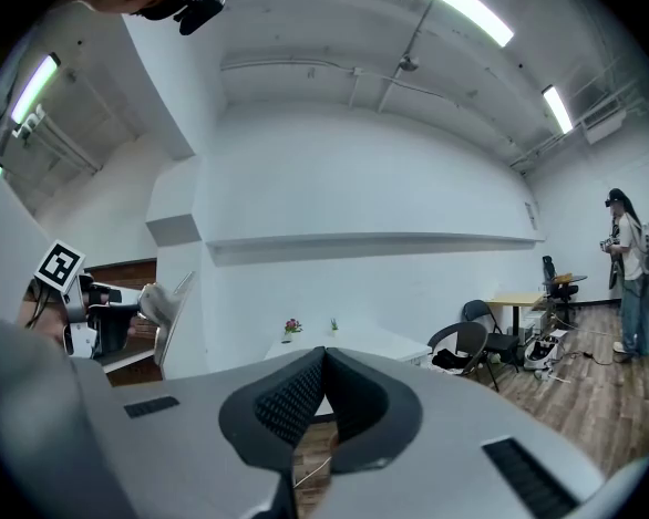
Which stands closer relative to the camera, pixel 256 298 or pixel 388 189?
pixel 256 298

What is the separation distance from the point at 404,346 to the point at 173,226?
1.611 m

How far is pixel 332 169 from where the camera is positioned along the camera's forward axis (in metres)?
1.296

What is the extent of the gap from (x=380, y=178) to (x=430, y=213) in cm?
55.4

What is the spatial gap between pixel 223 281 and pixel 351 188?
4.091 ft

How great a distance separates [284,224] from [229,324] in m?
0.859

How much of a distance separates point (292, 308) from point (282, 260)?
0.368m

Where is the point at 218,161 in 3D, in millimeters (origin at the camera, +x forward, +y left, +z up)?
(1181, 904, 850)

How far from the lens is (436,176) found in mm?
1477

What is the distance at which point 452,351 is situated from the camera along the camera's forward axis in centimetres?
117.1

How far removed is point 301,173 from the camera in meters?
1.252

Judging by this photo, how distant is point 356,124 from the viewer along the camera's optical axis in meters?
1.459

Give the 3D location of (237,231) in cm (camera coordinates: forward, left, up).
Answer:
(109.6, 61.2, 19.7)

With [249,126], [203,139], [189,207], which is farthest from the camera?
[249,126]

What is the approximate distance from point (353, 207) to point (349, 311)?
809 millimetres

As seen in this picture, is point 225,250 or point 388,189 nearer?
point 225,250

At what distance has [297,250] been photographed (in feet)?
4.224

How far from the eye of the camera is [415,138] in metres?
1.557

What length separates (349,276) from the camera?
1309 millimetres

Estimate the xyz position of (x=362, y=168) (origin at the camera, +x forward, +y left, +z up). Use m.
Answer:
(1.342, -0.331, 0.794)

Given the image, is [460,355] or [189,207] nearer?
[189,207]

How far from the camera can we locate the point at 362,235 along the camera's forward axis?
1.285 metres

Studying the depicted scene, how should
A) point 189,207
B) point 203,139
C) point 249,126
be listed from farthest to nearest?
point 249,126, point 203,139, point 189,207
